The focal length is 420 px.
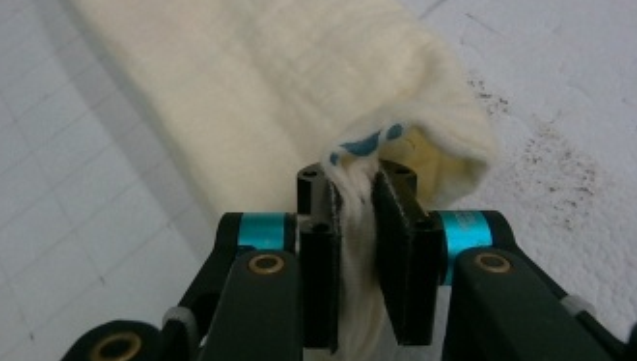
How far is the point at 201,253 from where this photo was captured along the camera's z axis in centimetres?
11.6

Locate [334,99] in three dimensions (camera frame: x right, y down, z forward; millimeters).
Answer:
(4, -22, 114)

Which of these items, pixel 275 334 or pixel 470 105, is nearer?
pixel 275 334

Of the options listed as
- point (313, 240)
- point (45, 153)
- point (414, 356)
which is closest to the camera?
point (313, 240)

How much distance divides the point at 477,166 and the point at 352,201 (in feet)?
0.10

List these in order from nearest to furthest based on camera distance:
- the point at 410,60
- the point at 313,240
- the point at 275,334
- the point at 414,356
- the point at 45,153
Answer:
1. the point at 275,334
2. the point at 313,240
3. the point at 414,356
4. the point at 410,60
5. the point at 45,153

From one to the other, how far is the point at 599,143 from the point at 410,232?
0.241ft

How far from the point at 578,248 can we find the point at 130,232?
12.0cm

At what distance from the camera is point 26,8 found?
181 millimetres

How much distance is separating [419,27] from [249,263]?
0.10 m

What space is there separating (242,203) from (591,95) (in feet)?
0.33

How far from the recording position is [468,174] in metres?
0.10

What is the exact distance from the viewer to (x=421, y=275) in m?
0.07

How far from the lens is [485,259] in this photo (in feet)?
0.23

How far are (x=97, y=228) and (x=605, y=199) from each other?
5.51 inches

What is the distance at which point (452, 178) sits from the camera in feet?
0.32

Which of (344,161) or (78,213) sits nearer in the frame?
(344,161)

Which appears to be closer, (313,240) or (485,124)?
(313,240)

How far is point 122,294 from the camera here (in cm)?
11.4

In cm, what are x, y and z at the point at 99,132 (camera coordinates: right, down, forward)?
(-7.5, -1.7, 14.2)

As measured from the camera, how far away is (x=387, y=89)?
112 mm

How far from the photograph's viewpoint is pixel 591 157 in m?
0.11

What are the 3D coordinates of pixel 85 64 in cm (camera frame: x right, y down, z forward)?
(-8.9, -4.5, 15.8)
